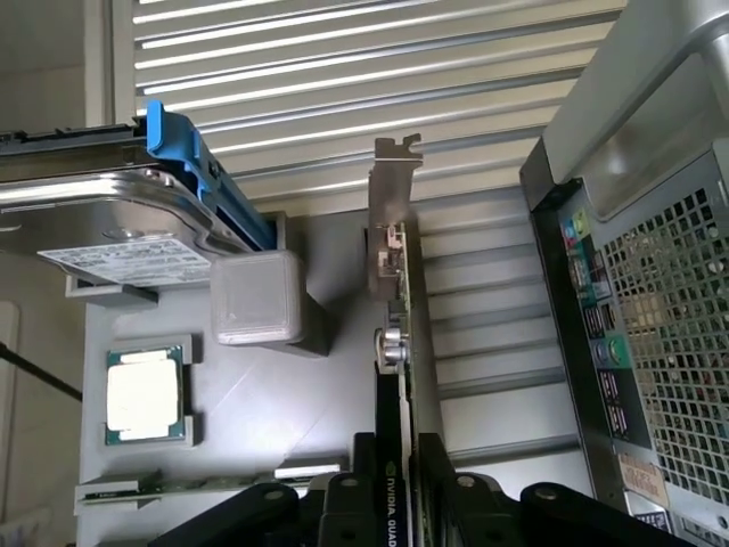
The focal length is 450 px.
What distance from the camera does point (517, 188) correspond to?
288mm

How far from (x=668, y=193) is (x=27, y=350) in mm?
1445

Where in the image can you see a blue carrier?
(115, 217)

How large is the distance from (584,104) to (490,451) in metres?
0.19

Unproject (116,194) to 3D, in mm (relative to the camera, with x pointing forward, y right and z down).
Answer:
(148, -82, -28)

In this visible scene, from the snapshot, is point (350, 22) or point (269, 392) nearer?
point (269, 392)

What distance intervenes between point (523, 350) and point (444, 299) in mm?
56

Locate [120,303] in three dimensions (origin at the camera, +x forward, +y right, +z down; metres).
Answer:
(0.273, -0.149, 0.015)

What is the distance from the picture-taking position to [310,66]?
0.32 m

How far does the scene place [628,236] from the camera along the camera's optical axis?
0.659 feet

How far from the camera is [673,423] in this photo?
18.3 centimetres

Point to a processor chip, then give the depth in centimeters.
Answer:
(141, 392), 26.1 centimeters

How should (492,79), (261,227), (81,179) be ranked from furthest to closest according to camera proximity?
(492,79) → (261,227) → (81,179)

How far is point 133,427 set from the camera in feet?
0.84

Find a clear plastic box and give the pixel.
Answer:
(261, 300)

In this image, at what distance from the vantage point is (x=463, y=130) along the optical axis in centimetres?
30.0

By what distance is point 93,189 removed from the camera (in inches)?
5.71

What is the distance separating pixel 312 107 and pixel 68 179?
0.661 feet

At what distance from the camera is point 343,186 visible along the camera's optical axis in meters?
0.30

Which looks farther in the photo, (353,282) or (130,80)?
(130,80)

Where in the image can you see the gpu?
(402,307)
